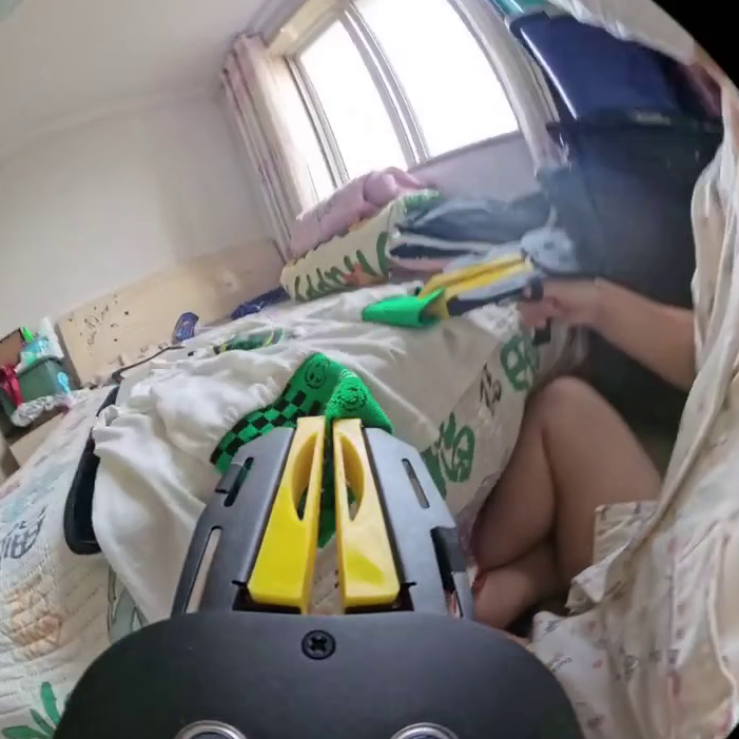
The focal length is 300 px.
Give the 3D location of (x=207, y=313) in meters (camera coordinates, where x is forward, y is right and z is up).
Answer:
(2.637, -1.582, 0.598)

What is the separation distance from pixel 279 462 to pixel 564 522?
0.62 metres

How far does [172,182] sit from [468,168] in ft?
8.94

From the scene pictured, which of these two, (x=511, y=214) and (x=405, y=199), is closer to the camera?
(x=511, y=214)

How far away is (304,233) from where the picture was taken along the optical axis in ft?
6.26

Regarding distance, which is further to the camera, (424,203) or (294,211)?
(294,211)

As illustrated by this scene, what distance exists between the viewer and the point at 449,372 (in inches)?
14.17

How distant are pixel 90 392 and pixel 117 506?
7.375 ft

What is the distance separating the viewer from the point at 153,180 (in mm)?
2125

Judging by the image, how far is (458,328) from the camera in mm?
396

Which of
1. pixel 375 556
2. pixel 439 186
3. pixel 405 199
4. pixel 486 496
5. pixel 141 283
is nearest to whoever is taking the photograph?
pixel 375 556

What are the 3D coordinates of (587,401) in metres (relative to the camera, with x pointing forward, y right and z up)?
(0.518, 0.448, -0.047)

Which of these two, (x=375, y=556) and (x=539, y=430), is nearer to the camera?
(x=375, y=556)

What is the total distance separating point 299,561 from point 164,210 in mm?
3390

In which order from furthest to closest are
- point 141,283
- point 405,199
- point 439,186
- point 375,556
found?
point 141,283 > point 439,186 > point 405,199 > point 375,556

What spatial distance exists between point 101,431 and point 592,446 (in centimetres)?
83.8

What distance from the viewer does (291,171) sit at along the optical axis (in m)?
2.20

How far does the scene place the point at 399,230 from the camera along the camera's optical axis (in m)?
0.96

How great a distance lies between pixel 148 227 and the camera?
7.173 ft

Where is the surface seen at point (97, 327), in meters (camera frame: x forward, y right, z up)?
(1.906, -2.365, 0.478)

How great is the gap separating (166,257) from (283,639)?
3234 millimetres

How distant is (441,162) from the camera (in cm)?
158.6

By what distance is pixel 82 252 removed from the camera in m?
1.78
